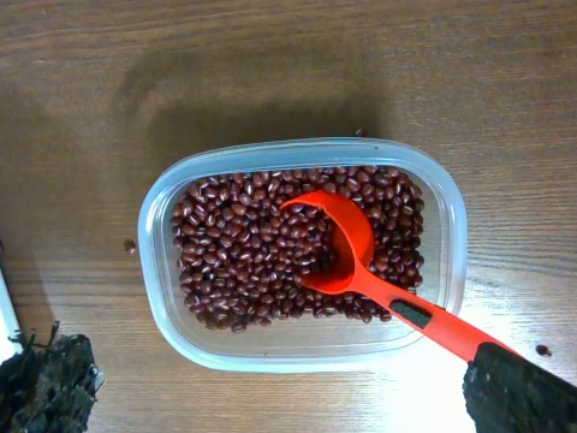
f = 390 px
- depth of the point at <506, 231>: 25.8 cm.
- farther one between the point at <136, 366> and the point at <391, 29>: The point at <136, 366>.
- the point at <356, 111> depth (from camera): 24.4 cm.
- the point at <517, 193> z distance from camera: 25.1 cm.
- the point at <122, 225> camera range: 27.4 cm.
